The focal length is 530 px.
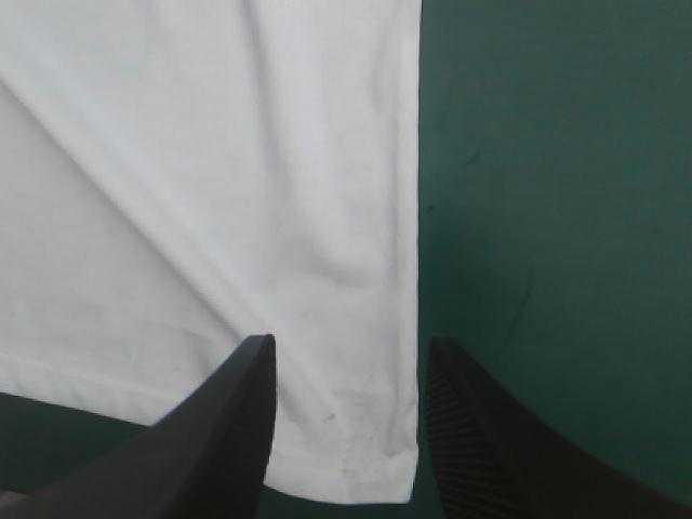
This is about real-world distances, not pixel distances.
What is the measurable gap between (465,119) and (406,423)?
0.151 metres

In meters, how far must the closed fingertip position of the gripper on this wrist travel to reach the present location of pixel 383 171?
0.147

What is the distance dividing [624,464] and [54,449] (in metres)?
0.290

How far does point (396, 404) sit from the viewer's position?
0.859 ft

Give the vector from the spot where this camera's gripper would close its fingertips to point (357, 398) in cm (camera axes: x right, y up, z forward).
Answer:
(0.5, -4.9, 14.3)

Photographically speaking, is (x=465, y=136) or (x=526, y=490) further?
(x=465, y=136)

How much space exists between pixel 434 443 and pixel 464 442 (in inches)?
0.91

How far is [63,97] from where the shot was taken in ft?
0.970

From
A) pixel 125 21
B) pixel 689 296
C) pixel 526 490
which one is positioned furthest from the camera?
pixel 125 21

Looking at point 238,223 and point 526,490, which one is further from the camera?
point 238,223

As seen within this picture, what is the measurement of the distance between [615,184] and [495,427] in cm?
20.6

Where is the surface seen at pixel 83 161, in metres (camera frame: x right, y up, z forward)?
(-0.137, 0.038, 0.283)

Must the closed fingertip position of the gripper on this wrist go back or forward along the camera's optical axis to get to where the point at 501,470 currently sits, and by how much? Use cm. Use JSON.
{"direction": "back", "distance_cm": 5.2}

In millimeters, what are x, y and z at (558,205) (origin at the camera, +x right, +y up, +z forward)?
(101, 14, 255)

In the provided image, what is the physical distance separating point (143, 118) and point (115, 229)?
0.201 ft

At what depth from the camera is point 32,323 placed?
29.6cm

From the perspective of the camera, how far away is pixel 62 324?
0.293m

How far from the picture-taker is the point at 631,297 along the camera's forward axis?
0.249 metres

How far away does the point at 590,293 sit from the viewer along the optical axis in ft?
0.825

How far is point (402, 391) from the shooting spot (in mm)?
262

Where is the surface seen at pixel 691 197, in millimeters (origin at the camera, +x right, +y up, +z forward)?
(158, 17, 246)

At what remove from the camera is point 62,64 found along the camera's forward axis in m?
0.297

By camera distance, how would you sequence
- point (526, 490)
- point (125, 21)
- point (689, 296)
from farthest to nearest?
1. point (125, 21)
2. point (689, 296)
3. point (526, 490)

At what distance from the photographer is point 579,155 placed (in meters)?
0.255

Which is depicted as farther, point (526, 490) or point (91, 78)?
point (91, 78)

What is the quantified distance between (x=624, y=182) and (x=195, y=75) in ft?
0.721

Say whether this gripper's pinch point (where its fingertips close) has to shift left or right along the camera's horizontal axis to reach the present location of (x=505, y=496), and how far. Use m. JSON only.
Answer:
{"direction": "right", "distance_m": 0.019}
